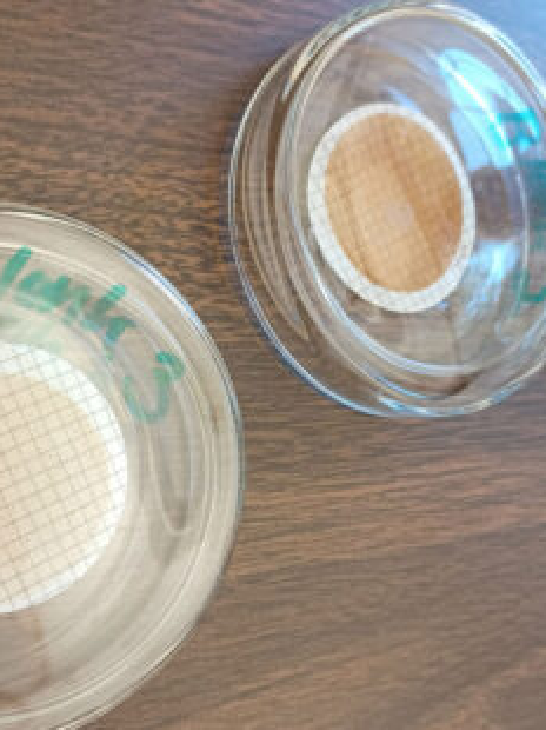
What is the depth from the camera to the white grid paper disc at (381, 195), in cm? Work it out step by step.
Edge pixels: (390, 103), (391, 312)
Actual size parallel to the image plane ≈ 4.8 cm
Apparent size = √((391 - 390)² + (312 - 103)²) = 209 px
Focal length ≈ 750 px
Distance = focal length · actual size / apparent size = 750 · 4.8 / 209 = 17.2 cm
